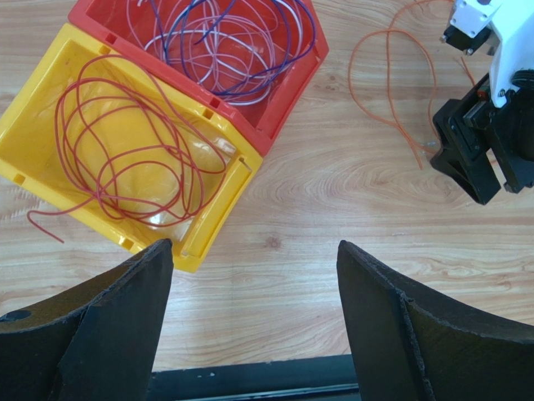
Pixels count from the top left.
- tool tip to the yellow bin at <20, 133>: 22 cm.
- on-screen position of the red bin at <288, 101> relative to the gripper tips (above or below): Above.
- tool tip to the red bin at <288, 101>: 21 cm.
